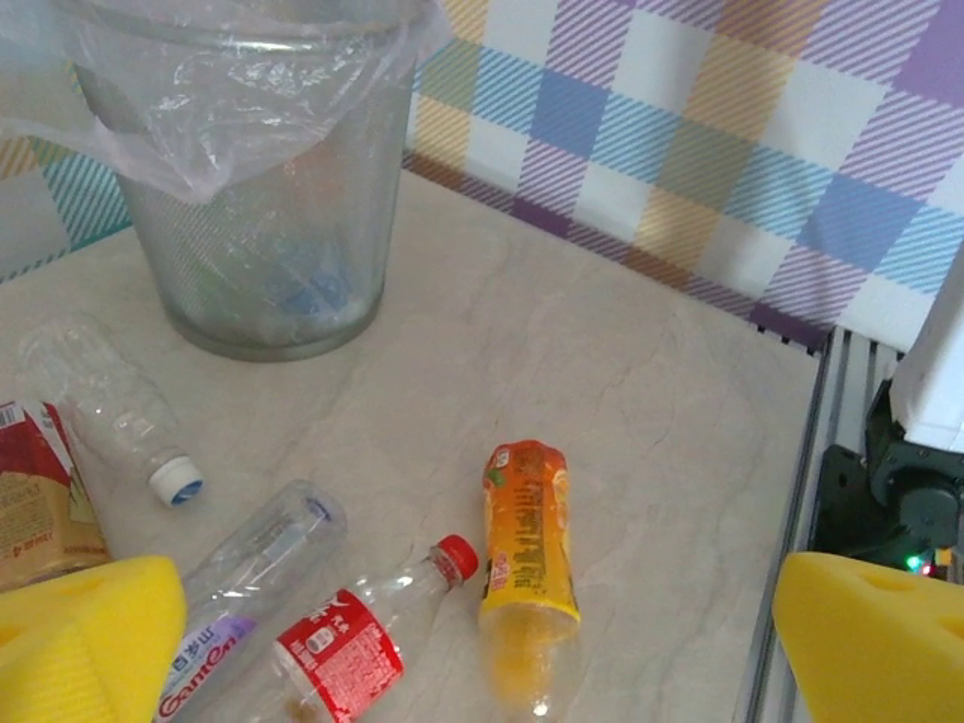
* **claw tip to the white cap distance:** 0.376 metres
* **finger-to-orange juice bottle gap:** 0.284 metres
